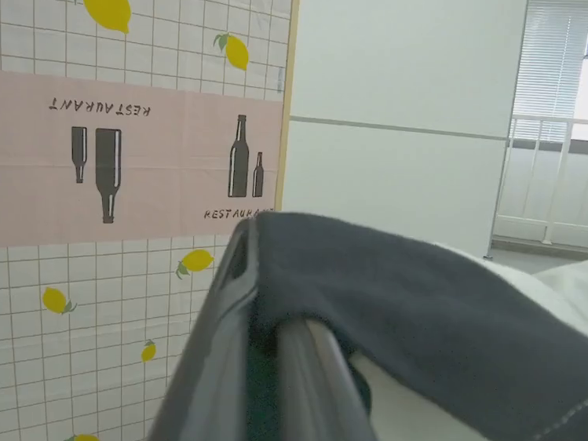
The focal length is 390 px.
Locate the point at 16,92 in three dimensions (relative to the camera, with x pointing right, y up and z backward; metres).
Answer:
(-0.463, 0.214, -0.580)

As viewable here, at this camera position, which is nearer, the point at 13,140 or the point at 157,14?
the point at 13,140

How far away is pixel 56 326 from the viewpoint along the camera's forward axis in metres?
0.70

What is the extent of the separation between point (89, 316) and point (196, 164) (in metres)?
0.38

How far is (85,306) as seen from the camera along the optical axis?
0.72 metres

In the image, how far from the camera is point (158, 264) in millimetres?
788

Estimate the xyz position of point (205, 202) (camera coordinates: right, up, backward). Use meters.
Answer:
(-0.192, 0.041, -0.816)

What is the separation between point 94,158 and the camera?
67.2 centimetres

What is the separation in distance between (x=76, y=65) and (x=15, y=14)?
11.7 centimetres

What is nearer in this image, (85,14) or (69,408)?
(85,14)

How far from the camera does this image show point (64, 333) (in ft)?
2.33

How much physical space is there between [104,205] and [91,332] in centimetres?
26.1

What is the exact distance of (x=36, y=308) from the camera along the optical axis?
672 mm

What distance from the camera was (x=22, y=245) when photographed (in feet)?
2.09

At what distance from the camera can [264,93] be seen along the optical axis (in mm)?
840

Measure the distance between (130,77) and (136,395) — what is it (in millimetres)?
674

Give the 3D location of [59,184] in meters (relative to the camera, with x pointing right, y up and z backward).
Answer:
(-0.425, 0.065, -0.649)

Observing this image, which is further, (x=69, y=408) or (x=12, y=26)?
(x=69, y=408)

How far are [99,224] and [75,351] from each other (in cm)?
26.7

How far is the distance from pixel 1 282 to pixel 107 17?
510 mm

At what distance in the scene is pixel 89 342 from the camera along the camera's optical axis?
2.438 feet
